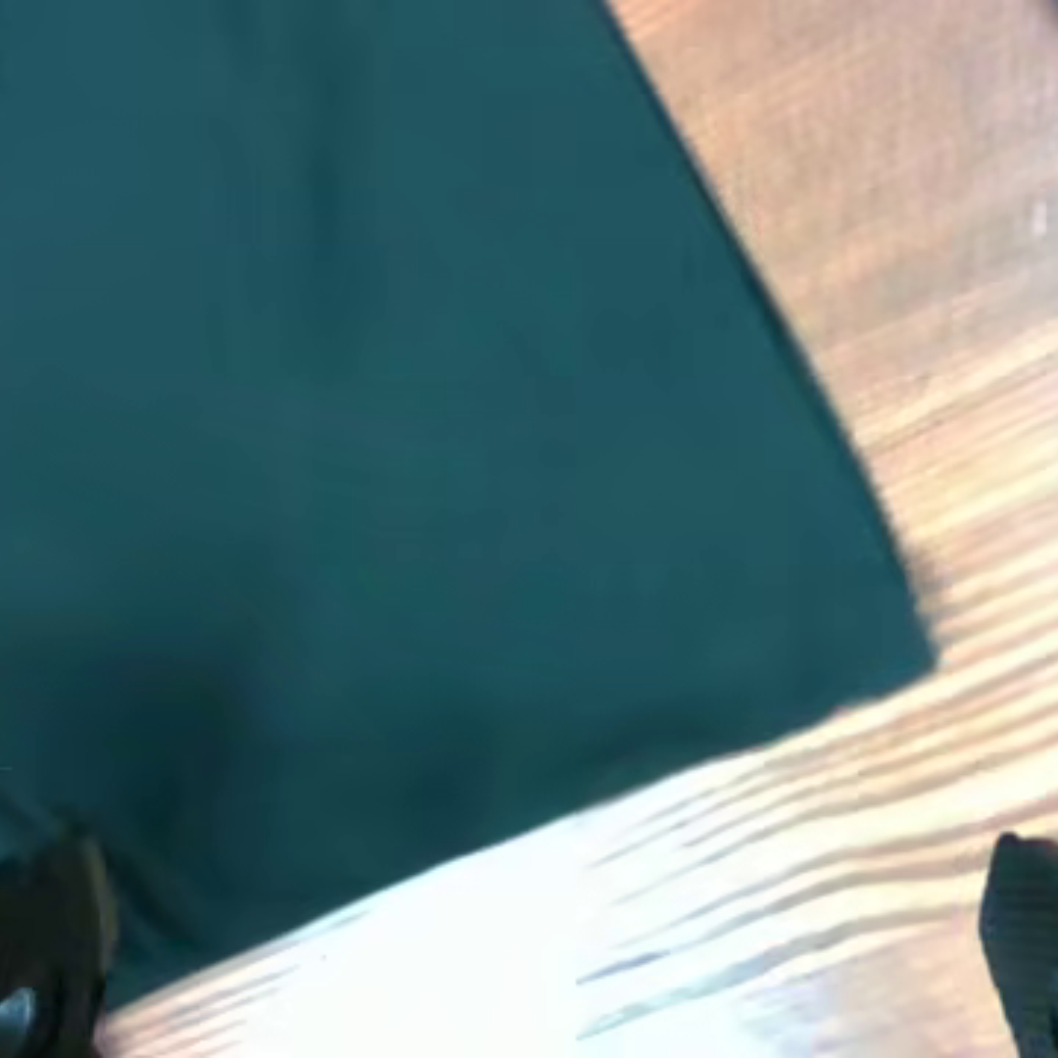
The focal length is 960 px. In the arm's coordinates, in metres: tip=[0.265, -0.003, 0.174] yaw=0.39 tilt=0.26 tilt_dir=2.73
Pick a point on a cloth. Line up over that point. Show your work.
Cloth: at (265, 518)
Going straight down, the gripper lands at: (692, 496)
Gap right in the picture ~ -0.137 m
Gap up in the picture ~ -0.014 m
Picture right, in the arm's axes = (cos(yaw), sin(yaw)) = (cos(0.39), sin(0.39)) = (0.925, 0.380)
Picture up, in the arm's axes = (-sin(yaw), cos(yaw)) = (-0.380, 0.925)
Move = gap right * picture right + gap up * picture up = -0.137 * (0.925, 0.380) + (-0.014) * (-0.380, 0.925) = (-0.121, -0.065) m
Goal = tip + move = (0.265, -0.003) + (-0.121, -0.065) = (0.144, -0.068) m
Length of the move = sqrt((-0.121)**2 + (-0.065)**2) = 0.137 m
Already lined up (within 0.02 m)? 0.137 >= 0.02, so no
